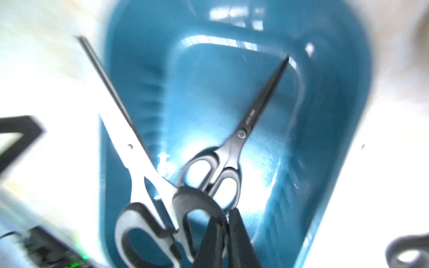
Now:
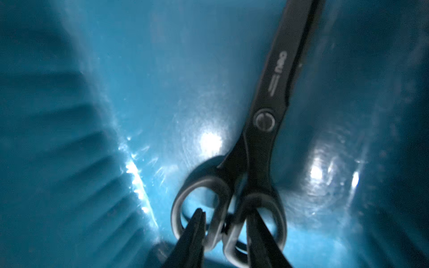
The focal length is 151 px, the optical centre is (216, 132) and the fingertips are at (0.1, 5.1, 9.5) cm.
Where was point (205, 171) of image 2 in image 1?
[206, 152]
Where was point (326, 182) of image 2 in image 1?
[263, 172]
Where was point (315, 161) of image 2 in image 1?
[259, 160]
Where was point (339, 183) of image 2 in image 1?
[268, 173]
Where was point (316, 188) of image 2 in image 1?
[258, 174]
